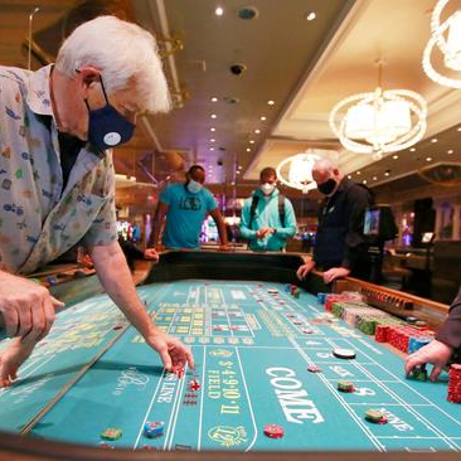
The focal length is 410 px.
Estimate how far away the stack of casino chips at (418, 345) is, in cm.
136.0
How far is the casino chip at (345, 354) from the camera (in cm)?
136.0
